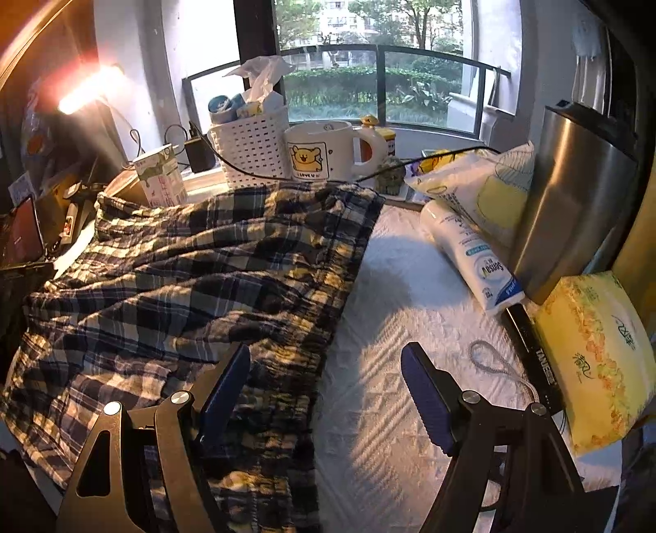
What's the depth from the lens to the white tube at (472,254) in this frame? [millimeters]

About 182 millimeters.

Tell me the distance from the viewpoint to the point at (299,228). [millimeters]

Estimated at 202 millimeters.

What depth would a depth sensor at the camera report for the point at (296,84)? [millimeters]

Close to 1476 millimeters.

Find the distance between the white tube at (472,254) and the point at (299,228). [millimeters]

Around 144 millimeters.

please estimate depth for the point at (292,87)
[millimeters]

I'd say 1494 millimeters.

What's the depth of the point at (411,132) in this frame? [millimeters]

It's 1493 millimeters away.

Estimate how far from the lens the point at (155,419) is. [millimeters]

57 millimeters, roughly.

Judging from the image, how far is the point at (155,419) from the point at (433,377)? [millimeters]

About 97 millimeters, straight-line.

